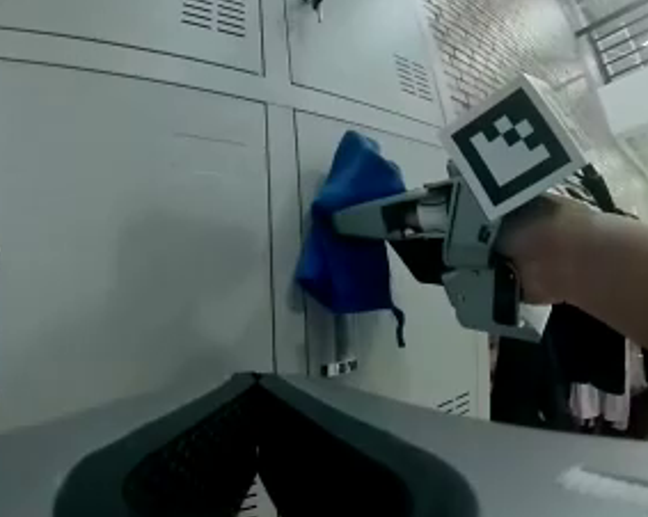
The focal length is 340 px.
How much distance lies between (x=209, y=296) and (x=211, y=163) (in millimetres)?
107

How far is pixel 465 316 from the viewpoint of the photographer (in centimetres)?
25.1

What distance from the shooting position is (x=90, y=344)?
19.7 centimetres

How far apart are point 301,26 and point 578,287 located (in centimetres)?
36.5

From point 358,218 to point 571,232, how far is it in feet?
0.49

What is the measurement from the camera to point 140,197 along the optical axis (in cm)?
22.5

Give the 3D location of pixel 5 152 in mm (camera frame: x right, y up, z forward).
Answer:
(-217, 69, 168)

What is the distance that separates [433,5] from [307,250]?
2.28 m

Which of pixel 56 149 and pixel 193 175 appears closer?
pixel 56 149

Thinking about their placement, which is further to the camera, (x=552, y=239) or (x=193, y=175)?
(x=193, y=175)

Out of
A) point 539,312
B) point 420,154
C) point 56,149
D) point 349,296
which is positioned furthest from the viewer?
point 420,154

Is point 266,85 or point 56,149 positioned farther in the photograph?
point 266,85

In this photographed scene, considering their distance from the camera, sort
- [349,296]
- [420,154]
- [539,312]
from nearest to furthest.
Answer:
[539,312] < [349,296] < [420,154]

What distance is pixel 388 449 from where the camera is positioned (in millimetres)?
70

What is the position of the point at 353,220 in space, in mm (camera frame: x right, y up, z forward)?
(24, 30, 278)

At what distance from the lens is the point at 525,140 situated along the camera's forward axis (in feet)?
0.60

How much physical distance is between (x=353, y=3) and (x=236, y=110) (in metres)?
0.28

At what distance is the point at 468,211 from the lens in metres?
0.21

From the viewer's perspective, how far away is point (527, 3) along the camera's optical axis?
9.887 ft

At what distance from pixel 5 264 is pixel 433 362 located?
412 millimetres

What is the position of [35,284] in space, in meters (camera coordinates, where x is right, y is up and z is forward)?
(-0.185, -0.023, 0.178)

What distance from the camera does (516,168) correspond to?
0.615ft

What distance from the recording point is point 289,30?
1.086 ft
